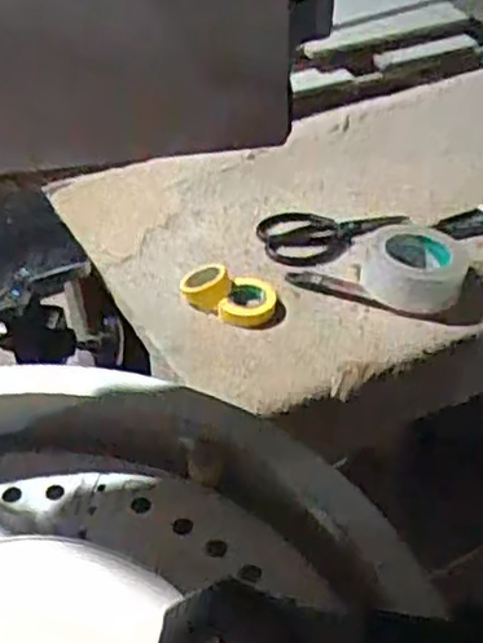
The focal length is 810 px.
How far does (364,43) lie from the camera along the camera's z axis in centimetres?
282.1

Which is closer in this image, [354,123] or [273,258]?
[273,258]

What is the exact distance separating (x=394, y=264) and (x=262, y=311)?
0.157 meters

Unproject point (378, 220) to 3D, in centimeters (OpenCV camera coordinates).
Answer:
(17.9, -13.0, 106.8)

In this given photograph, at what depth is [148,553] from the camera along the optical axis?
0.674 meters

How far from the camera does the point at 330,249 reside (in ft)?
3.387

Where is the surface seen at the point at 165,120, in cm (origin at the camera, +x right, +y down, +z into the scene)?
(-5.0, -12.9, 54.2)

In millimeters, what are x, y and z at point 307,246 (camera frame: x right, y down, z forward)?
(83, -92, 1024)

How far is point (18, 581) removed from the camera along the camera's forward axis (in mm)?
517

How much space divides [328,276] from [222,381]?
217mm

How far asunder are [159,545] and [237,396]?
0.667 feet

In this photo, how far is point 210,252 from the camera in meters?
1.016

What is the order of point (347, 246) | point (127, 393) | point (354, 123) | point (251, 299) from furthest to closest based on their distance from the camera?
point (354, 123), point (347, 246), point (251, 299), point (127, 393)

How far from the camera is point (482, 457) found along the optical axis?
188.1cm

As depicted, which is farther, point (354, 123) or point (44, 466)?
point (354, 123)

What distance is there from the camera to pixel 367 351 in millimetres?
883

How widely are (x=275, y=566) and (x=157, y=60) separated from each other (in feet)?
1.330

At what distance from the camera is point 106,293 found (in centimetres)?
94.9

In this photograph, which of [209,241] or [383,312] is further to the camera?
[209,241]

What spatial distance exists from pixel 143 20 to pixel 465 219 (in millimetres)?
697

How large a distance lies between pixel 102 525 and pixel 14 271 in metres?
0.351

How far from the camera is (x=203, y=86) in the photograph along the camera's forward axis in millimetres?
514

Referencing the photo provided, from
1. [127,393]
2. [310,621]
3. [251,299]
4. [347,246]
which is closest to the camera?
[310,621]
